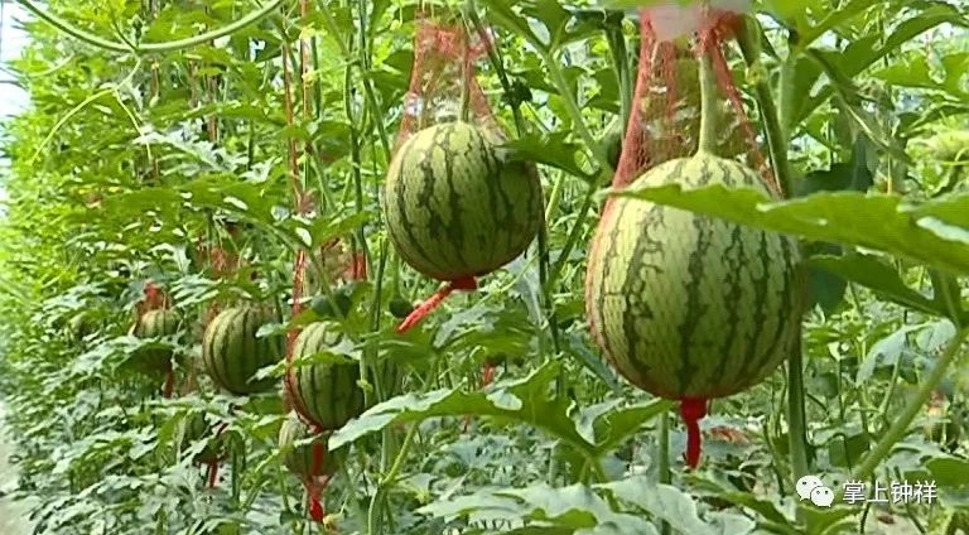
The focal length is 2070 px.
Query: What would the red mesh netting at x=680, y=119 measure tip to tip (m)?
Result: 0.39 meters.
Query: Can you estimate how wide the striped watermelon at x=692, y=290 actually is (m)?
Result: 0.18 meters.
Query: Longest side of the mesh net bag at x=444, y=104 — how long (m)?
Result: 0.32 meters.
